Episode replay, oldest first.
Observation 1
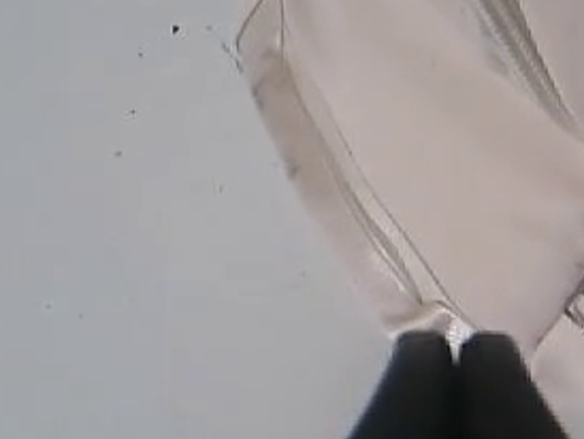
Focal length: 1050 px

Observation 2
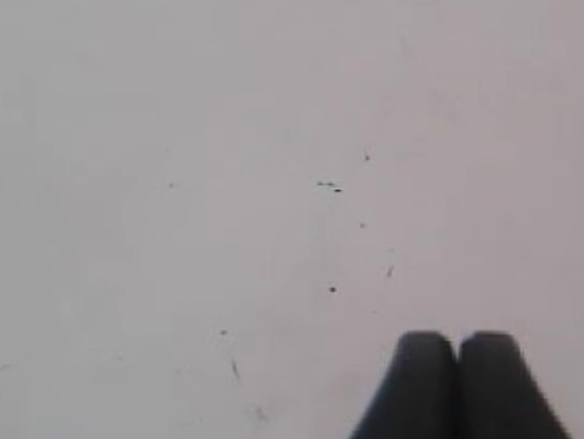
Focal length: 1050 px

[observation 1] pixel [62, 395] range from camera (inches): 18
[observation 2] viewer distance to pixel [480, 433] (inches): 4
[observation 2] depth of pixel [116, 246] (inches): 13
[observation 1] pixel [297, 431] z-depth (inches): 16
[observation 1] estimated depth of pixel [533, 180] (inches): 13
